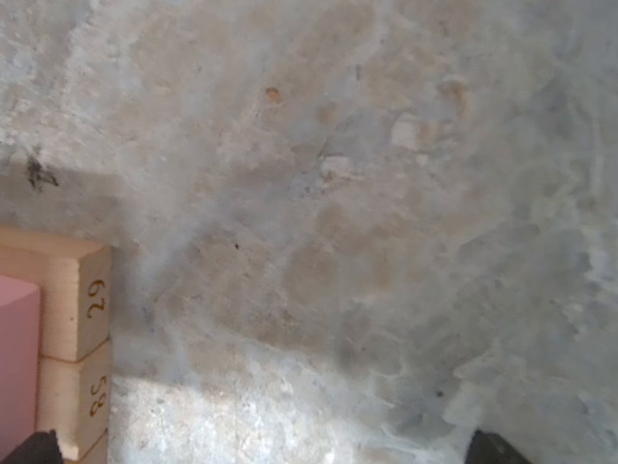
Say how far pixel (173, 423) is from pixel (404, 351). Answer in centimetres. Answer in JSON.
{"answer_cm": 6.4}
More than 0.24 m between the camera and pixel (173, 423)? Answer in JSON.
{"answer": false}
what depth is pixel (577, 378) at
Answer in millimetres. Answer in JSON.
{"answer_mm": 102}
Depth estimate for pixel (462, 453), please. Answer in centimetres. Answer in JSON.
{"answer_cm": 10.7}
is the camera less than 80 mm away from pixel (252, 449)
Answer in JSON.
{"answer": false}
